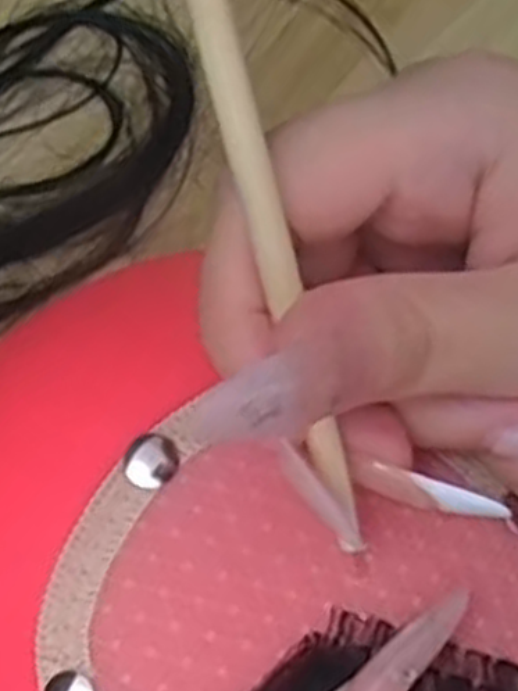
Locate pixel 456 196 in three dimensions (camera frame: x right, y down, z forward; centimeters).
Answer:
(3.2, -2.4, 16.9)

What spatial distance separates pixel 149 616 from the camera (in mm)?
178

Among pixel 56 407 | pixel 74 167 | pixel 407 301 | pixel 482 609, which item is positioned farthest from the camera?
pixel 74 167

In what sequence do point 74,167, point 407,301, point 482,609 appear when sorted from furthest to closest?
point 74,167
point 482,609
point 407,301

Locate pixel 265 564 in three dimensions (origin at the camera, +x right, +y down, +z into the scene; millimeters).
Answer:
(1, 36, 178)

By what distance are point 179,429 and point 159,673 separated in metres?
0.041

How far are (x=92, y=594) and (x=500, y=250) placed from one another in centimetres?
8.9

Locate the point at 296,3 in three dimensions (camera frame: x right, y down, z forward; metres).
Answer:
(0.014, -0.131, 0.401)

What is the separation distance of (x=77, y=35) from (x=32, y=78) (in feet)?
0.081

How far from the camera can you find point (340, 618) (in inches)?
6.94

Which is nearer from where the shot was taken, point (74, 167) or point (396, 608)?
point (396, 608)

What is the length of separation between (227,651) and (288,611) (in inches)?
0.46

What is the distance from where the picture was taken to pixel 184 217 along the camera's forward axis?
0.357 m

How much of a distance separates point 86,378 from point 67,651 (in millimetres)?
72

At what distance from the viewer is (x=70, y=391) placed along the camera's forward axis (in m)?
0.235

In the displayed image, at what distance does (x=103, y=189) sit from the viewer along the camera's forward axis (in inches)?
14.12

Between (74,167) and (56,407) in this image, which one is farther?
(74,167)

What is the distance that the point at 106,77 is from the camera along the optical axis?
38.2 cm

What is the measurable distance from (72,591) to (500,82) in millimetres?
110

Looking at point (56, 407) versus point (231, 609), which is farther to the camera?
point (56, 407)

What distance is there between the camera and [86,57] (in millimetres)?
386

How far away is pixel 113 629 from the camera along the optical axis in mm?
178

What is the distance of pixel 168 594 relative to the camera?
0.584ft
